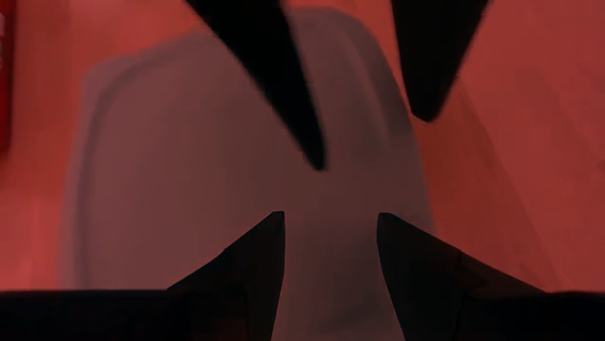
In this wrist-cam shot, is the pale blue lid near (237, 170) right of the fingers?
Nope.
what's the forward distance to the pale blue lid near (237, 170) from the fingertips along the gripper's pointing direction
0.098 m.
